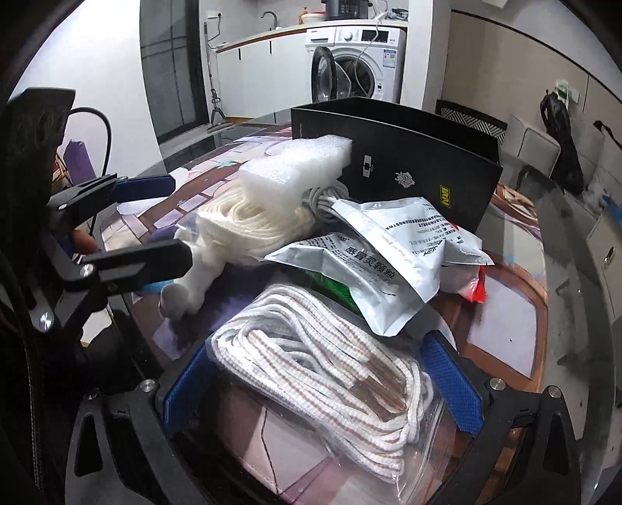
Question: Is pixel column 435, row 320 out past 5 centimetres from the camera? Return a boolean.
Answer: True

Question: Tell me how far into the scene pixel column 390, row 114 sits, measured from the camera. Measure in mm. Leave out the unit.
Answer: 225

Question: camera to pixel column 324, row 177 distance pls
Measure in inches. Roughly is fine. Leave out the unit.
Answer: 6

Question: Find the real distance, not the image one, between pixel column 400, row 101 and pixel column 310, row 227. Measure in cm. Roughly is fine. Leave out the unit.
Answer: 131

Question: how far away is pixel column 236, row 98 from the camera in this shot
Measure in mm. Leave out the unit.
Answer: 1687

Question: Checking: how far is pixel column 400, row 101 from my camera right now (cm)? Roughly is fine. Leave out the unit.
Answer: 101

